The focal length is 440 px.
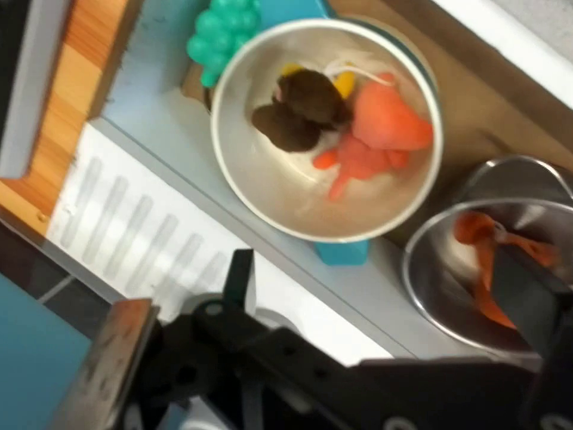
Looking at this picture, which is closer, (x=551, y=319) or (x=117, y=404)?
(x=117, y=404)

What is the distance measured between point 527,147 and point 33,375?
0.990 feet

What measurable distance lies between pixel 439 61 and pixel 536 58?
86 millimetres

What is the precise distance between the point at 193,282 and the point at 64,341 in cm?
7.8

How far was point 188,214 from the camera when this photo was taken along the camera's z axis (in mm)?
255

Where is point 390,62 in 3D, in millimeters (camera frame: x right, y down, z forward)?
(54, -80, 227)

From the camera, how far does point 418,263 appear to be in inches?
10.67

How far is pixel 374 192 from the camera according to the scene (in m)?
0.25

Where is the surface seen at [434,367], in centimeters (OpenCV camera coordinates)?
(3.2, 3.3, 9.3)

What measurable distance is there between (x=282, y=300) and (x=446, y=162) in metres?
0.13

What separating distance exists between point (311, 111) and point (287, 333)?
173mm

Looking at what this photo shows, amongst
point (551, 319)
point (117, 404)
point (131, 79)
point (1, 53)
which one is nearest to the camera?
point (117, 404)

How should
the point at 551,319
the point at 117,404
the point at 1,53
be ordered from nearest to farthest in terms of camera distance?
the point at 117,404
the point at 551,319
the point at 1,53

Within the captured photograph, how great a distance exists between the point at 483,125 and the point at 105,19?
210 mm

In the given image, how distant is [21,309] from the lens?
25.7 centimetres

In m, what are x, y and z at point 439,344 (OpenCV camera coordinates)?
(0.101, 0.086, 0.285)

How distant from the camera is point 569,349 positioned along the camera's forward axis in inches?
3.47

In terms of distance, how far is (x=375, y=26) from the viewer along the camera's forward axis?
0.22m

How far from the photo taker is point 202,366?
0.377ft

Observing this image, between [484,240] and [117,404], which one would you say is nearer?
[117,404]

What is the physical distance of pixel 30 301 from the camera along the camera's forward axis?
0.861 feet

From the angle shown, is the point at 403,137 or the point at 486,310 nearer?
the point at 403,137

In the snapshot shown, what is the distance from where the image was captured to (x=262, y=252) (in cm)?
25.4
